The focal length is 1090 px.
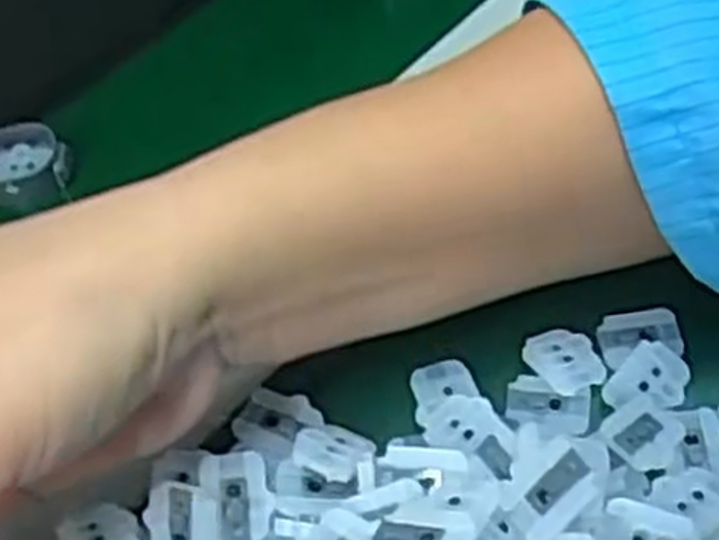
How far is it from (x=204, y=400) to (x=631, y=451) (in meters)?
0.101

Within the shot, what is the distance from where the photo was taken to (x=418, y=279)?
25.3 centimetres

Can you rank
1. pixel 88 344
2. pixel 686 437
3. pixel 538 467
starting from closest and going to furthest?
pixel 88 344, pixel 538 467, pixel 686 437

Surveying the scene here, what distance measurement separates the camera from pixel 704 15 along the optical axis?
0.832 feet

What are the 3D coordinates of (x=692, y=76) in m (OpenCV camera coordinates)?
(0.077, -0.045, 0.247)

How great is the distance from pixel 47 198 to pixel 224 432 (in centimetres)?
12.7

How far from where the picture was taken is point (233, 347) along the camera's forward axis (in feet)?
0.778

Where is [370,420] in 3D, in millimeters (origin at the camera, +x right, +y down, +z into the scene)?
(3, 39, 286)

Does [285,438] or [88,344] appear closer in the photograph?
[88,344]

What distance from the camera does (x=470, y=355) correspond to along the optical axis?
29.0 centimetres

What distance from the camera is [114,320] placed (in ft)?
0.680

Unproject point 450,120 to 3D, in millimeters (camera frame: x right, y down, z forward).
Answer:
(21, -34, 250)

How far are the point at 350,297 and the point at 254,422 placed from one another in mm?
58

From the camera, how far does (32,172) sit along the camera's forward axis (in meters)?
0.374

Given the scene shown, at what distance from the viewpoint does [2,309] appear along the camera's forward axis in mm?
201

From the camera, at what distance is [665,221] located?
260 mm

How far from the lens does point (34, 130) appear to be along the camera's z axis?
37.8cm

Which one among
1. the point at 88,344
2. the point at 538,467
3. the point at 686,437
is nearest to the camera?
the point at 88,344

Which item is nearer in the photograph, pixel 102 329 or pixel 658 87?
pixel 102 329

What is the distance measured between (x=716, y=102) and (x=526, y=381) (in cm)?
8.7

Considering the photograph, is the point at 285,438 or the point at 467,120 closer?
the point at 467,120

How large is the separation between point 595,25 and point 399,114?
0.052 meters

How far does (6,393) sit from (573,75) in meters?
0.144
